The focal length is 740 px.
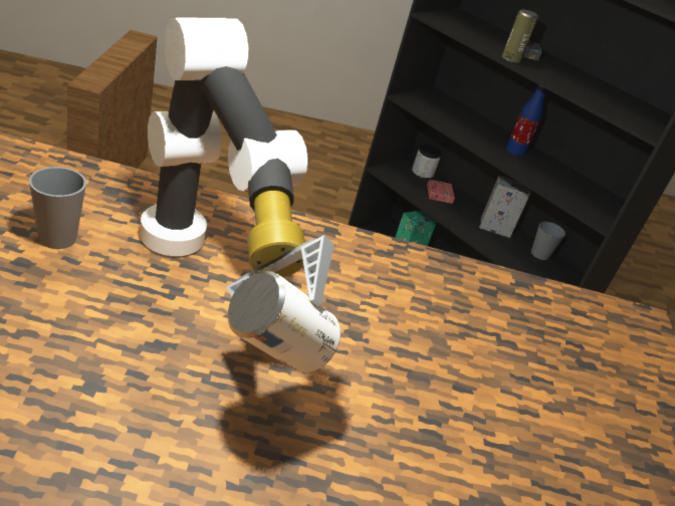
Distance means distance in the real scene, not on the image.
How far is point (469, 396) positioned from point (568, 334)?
0.24m

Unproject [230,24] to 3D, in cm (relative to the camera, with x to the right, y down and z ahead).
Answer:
(-12.5, -26.6, 85.2)

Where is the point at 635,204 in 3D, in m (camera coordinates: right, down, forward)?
(0.769, -0.126, 1.946)

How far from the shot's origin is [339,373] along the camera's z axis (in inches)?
36.27

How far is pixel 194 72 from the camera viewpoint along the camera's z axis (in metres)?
0.84

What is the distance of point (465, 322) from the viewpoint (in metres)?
1.06

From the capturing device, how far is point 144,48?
7.914 ft

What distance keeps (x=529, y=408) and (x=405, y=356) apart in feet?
0.56

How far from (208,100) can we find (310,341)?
0.34m

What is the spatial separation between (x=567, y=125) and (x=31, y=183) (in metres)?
1.69

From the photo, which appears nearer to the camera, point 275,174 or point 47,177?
point 275,174

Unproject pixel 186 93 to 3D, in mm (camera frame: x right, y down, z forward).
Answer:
(-183, -193, 882)

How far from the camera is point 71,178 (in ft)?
3.22

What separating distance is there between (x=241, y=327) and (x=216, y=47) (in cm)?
33.0

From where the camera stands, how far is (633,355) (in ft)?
3.58

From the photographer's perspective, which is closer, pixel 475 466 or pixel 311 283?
pixel 311 283

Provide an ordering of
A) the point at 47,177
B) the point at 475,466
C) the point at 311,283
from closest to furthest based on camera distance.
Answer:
the point at 311,283, the point at 475,466, the point at 47,177

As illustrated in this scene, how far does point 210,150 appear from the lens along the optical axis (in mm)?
954

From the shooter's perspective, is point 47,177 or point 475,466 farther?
point 47,177

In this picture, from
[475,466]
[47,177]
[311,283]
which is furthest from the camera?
[47,177]

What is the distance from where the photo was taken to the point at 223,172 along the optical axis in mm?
2828

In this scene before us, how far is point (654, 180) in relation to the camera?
1937mm

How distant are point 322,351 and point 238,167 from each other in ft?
0.90
